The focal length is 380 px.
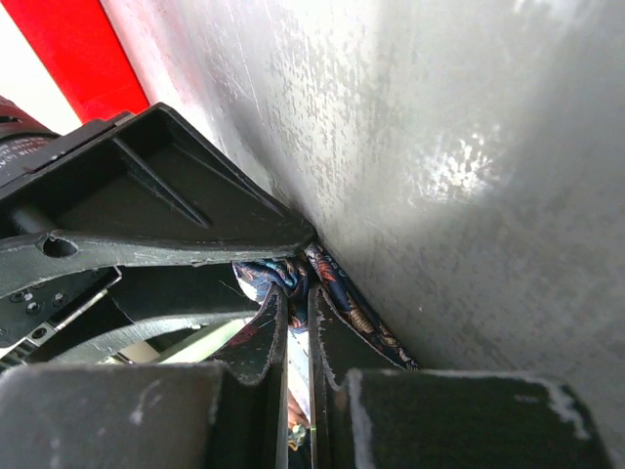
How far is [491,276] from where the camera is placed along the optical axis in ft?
0.207

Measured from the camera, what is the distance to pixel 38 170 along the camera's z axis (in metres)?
0.123

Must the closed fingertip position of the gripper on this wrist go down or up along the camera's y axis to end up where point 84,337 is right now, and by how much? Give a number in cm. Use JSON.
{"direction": "down", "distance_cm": 2.2}

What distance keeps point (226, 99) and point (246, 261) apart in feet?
0.222

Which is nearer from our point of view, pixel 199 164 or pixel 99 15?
pixel 199 164

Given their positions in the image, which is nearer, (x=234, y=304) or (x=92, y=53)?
(x=234, y=304)

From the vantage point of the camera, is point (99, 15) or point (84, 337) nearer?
point (84, 337)

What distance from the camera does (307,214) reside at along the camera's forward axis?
0.134 m

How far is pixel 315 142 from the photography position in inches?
3.83

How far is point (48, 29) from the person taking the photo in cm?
36.9

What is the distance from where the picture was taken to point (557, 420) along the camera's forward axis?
31mm

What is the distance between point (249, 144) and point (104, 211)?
5.9 cm

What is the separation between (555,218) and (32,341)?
19.0cm

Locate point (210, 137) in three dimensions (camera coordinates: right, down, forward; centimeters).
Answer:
(-5.9, -5.9, 22.3)

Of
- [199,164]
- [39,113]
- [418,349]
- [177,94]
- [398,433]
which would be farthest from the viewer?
[39,113]

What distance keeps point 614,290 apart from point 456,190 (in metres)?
0.024

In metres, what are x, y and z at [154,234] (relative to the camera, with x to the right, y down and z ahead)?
(-0.051, -0.001, 0.123)

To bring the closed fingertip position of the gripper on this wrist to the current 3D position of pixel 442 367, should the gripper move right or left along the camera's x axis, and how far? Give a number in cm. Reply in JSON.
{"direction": "right", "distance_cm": 3.7}

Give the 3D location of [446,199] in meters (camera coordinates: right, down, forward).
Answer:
(0.022, -0.006, 0.063)

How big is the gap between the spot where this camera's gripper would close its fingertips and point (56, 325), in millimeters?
109

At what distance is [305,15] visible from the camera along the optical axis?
0.073 meters

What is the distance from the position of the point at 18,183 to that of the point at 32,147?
3.8 cm

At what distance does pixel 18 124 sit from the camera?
0.164m

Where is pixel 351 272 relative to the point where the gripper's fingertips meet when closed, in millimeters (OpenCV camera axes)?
(16, -9, -26)

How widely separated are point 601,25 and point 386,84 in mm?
33

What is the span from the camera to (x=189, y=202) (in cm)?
13.3

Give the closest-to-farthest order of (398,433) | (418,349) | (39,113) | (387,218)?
(398,433) < (387,218) < (418,349) < (39,113)
